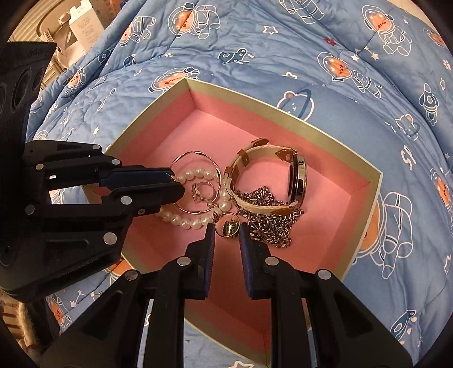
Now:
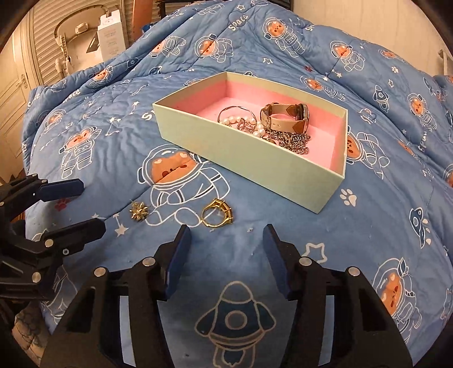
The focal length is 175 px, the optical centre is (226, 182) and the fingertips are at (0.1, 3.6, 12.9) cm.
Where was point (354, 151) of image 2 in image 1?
[370, 234]
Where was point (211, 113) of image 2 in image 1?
[168, 151]
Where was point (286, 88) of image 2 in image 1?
[278, 113]
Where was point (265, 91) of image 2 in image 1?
[247, 111]
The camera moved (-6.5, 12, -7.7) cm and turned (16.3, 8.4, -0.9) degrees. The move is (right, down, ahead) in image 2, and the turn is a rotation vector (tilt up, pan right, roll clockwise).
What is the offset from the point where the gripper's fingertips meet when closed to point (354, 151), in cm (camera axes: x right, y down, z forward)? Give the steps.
Same point in image 1: (370, 234)
Lens distortion: too large to triangulate
Depth by eye ~ 18.6 cm
Right of the camera ~ 17.4 cm
Down from the camera ~ -4.2 cm
Offset = (right, down, depth) - fingertips = (17.4, -4.2, 18.6) - (0.1, 3.6, 12.9) = (17.3, -7.8, 5.7) cm
Would the fingertips close on that exact spot? no
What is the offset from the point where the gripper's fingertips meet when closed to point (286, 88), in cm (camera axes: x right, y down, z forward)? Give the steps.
Same point in image 1: (278, 113)
Lens distortion: too large to triangulate
Depth by eye ~ 21.3 cm
Right of the camera ~ 8.7 cm
Down from the camera ~ -13.6 cm
Offset = (right, down, depth) - fingertips = (8.7, -13.6, 21.3) - (0.1, 3.6, 12.9) = (8.6, -17.2, 8.4) cm
Would the fingertips close on that exact spot? no
